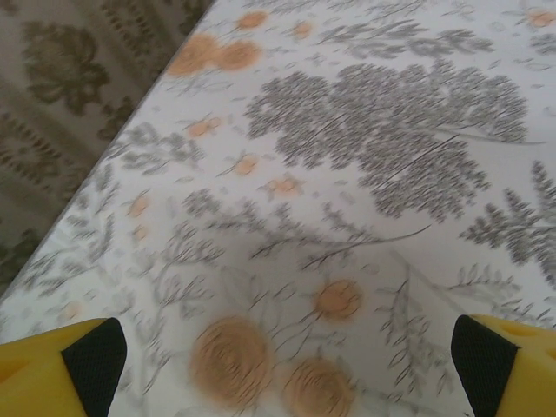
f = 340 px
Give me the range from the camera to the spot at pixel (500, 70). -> ~0.188 m.
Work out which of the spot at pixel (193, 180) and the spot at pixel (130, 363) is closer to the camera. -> The spot at pixel (130, 363).
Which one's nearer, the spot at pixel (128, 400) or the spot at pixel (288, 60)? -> The spot at pixel (128, 400).
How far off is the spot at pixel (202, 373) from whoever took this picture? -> ~0.152 m.
